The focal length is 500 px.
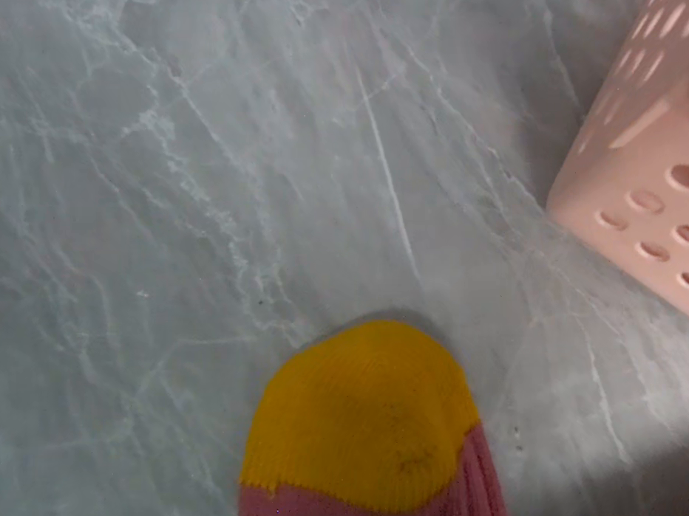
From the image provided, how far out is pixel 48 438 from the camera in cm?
13.2

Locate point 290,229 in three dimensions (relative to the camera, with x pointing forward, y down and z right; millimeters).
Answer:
(146, -7, -14)

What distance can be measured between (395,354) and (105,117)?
98mm

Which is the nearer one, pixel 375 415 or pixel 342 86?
pixel 375 415

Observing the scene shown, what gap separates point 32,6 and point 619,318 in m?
0.188

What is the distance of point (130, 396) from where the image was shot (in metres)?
0.135

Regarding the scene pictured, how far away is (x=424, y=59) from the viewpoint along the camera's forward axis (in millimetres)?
160

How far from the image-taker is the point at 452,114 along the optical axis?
0.156 metres

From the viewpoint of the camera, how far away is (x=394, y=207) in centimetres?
14.8

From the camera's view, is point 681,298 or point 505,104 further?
point 505,104

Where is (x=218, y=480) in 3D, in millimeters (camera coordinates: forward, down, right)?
(130, 52, -29)

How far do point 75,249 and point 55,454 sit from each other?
4.6 cm

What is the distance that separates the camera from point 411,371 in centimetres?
12.7

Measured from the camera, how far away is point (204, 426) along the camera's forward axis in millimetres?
133

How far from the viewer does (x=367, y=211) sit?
0.484 ft

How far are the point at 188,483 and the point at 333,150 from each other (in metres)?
0.091

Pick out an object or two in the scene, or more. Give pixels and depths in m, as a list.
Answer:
- desk (69, 136): 0.150 m
- mustard-toed maroon sock (369, 435): 0.122 m
